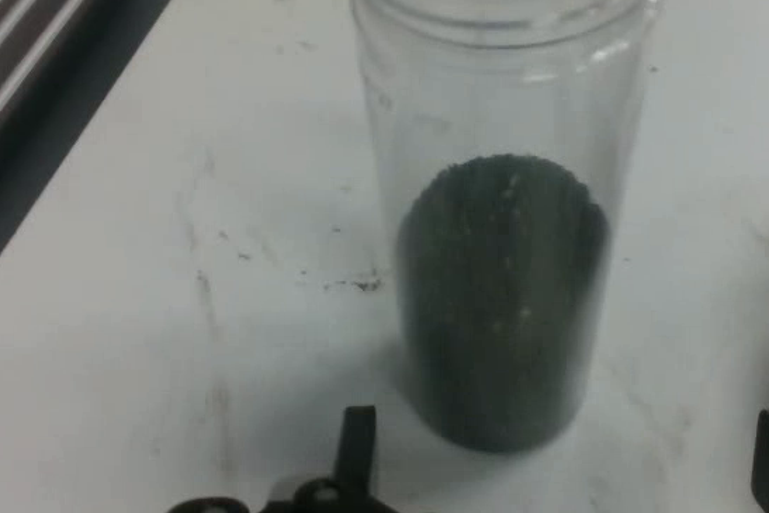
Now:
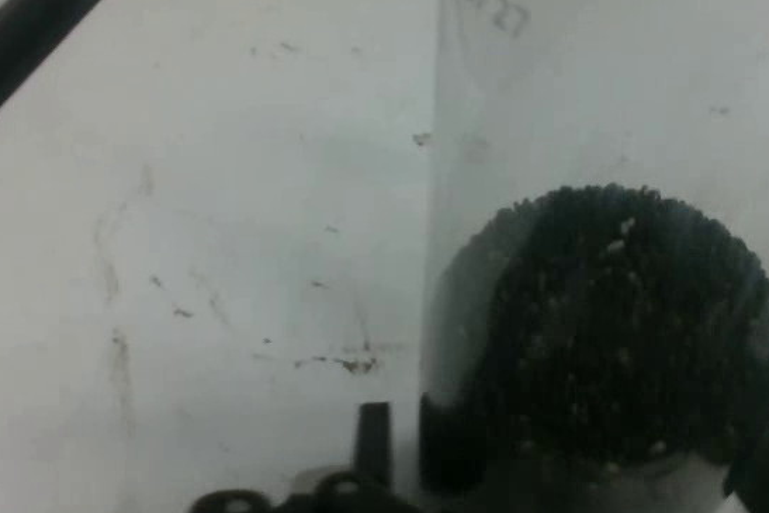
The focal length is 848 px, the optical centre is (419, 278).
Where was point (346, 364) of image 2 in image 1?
[360, 285]
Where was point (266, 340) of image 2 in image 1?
[303, 272]
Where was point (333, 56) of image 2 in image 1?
[342, 49]
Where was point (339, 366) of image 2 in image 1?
[355, 287]
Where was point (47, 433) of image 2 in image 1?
[161, 342]
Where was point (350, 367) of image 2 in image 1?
[363, 287]
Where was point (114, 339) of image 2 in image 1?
[198, 277]
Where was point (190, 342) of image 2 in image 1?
[250, 276]
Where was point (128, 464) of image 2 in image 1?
[217, 358]
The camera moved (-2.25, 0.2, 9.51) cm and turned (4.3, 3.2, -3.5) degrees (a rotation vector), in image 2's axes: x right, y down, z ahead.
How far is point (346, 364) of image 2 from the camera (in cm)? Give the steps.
Same point in image 1: (360, 285)
Lens distortion: small
Corrected for the turn = (360, 285) rotated by (-4.3, -3.2, 3.5) degrees = (310, 344)
Disparity in x = 310 − 346 = -36 px
Pixels from centre = 310 − 419 = -109 px
Depth = (focal length × move right − pixels from centre × move ahead) / disparity = (848 × (-2.25) − (-109) × 9.51) / (-36) = (-1908 − (-1036.59)) / (-36) = -871.41 / (-36) = 24.2 cm
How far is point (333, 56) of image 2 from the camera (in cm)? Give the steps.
Same point in image 1: (342, 49)
Lens distortion: small
Corrected for the turn = (342, 49) rotated by (-4.3, -3.2, 3.5) degrees = (308, 109)
Disparity in y = 109 − 56 = 53 px
Pixels from centre = 109 − 278 = -169 px
Depth = (focal length × move down − pixels from centre × move ahead) / disparity = (848 × 0.2 − (-169) × 9.51) / 53 = (169.6 − (-1607.19)) / 53 = 1776.79 / 53 = 33.5 cm
